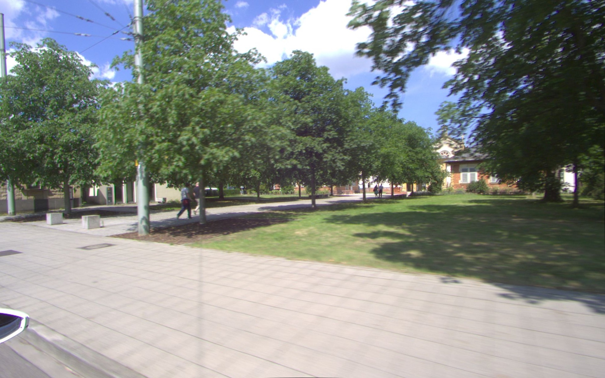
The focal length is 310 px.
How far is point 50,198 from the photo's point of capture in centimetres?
2234

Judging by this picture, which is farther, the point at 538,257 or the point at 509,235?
the point at 509,235

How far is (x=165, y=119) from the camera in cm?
915

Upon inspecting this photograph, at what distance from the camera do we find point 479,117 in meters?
12.5

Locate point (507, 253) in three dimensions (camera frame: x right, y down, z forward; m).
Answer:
(3.80, 1.04, 5.74)

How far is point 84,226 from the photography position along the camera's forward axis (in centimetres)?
1235

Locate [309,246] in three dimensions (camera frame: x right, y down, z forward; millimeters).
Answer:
(161, 1126, 6973)

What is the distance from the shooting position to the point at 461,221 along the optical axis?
1057 cm

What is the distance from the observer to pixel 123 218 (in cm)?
1559

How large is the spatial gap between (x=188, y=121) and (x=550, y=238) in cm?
1068

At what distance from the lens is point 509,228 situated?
8736mm

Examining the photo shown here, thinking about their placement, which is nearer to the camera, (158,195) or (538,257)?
(538,257)

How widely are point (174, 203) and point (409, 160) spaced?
22086mm

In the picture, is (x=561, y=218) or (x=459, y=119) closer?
(x=561, y=218)

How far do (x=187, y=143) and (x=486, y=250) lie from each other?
24.8 feet

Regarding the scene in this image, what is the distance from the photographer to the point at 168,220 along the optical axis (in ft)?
48.1

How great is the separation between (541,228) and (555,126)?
3.89 meters

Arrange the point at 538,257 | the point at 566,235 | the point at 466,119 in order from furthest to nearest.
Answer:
the point at 466,119 > the point at 566,235 > the point at 538,257

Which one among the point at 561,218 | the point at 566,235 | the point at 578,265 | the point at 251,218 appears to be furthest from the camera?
the point at 251,218

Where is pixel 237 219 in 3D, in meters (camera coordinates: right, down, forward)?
(-3.07, 1.11, 14.51)

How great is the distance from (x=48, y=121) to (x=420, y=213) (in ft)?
65.9

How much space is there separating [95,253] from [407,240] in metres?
7.24

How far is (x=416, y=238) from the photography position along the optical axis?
7571mm
